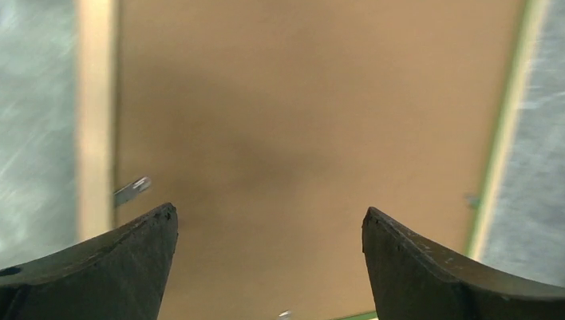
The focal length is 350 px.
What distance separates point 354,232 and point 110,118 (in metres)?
0.184

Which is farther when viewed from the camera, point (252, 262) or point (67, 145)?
point (252, 262)

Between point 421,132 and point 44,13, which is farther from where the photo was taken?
point 421,132

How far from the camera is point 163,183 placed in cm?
19.3

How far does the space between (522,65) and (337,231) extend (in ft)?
0.748

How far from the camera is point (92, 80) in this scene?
6.60 inches

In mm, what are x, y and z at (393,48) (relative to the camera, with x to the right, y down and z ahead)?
(77, -78, 243)

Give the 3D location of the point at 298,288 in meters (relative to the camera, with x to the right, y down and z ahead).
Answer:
(0.012, 0.095, 0.251)

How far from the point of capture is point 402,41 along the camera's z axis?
0.804ft

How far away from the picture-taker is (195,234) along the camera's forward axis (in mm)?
208

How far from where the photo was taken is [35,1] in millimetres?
162

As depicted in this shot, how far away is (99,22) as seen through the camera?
0.539ft

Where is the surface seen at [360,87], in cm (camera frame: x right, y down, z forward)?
(5.3, -5.0, 23.7)

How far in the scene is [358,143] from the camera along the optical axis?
0.246 m

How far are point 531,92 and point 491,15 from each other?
0.112m

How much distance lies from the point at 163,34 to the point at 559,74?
389 mm

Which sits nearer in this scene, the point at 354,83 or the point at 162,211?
the point at 162,211

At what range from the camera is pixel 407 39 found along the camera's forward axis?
246 millimetres

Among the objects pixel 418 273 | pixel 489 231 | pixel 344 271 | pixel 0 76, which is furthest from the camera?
pixel 489 231

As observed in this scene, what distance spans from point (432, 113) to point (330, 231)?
0.402 ft

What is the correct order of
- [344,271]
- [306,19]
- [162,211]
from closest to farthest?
[162,211] → [306,19] → [344,271]

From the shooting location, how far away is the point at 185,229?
0.204 meters

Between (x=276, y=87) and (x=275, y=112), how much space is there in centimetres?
1.5
